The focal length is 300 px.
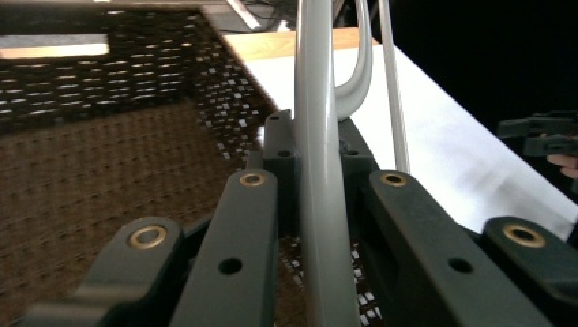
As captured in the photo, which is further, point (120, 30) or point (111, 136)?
point (111, 136)

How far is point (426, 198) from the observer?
73 mm

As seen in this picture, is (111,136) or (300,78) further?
(111,136)

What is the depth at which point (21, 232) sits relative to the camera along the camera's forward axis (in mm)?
229

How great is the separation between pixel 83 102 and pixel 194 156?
124 millimetres

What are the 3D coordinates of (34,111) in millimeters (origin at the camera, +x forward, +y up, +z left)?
(284, 51, 246)

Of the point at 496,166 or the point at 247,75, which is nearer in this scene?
the point at 247,75

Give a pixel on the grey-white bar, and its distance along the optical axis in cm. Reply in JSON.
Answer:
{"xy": [321, 205], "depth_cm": 8.2}

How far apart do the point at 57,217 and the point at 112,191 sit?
45 mm

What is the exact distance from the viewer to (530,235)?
0.207ft

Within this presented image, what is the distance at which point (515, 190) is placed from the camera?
0.52 meters

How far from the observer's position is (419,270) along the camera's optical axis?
0.181ft

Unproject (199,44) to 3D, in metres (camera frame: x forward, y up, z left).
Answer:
(0.322, 0.130, 0.098)

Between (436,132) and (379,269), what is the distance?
0.54 metres

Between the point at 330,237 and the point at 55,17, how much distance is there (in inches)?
11.61

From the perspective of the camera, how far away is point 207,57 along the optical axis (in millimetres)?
315

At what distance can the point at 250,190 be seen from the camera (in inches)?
3.01

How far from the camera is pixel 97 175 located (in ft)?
0.91
